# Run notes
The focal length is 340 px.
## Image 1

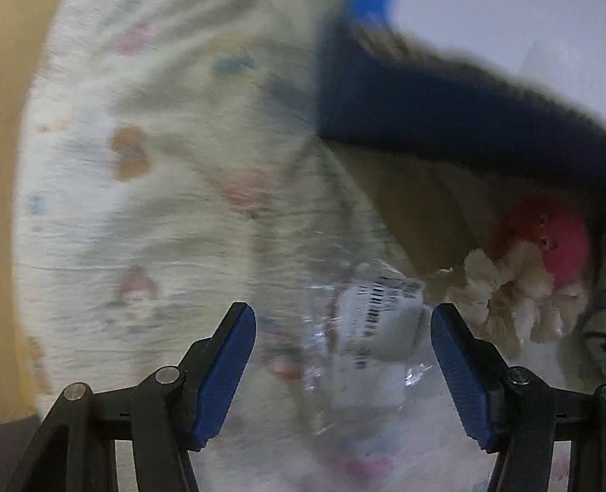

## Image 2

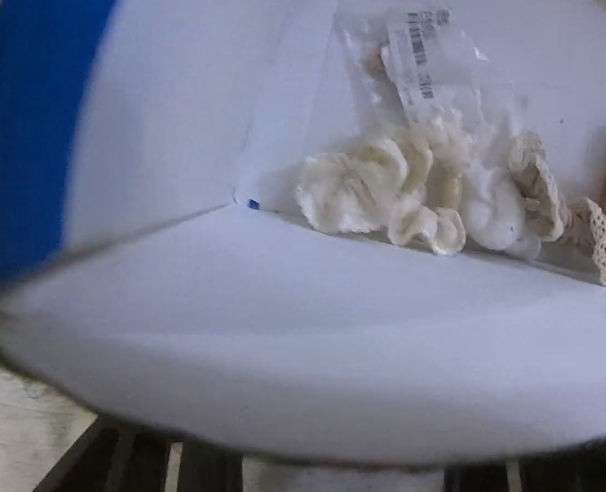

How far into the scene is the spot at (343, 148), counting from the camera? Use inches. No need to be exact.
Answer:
The depth is 5 in.
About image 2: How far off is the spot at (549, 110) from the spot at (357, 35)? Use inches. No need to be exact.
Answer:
Looks like 4 in.
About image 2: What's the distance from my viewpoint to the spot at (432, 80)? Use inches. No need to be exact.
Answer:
That's 4 in.
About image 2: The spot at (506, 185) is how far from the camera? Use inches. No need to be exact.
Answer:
It's 4 in away.
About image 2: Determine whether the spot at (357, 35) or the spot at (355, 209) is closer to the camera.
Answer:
The spot at (355, 209), by the look of it.
